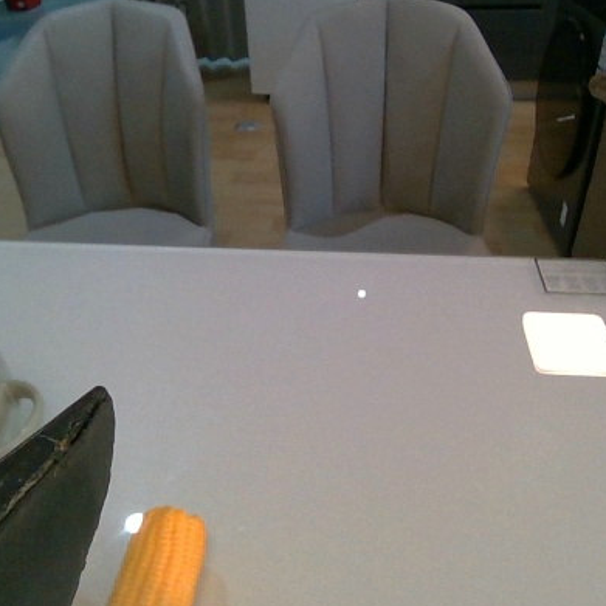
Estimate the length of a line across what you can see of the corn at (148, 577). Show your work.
True span ~ 4.9 cm
Edges: (121, 568), (196, 593)
Apparent span = sqrt((196 - 121)**2 + (593 - 568)**2) = 79 px
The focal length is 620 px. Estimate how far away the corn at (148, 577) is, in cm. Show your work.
Distance from the camera = focal length * true span / apparent span = 620 * 4.9 / 79 = 38.5 cm
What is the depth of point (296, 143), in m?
1.199
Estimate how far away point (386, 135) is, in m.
1.239
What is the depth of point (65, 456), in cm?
8.3
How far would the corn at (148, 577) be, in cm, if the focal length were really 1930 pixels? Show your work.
Distance from the camera = focal length * true span / apparent span = 1930 * 4.9 / 79 = 119.7 cm
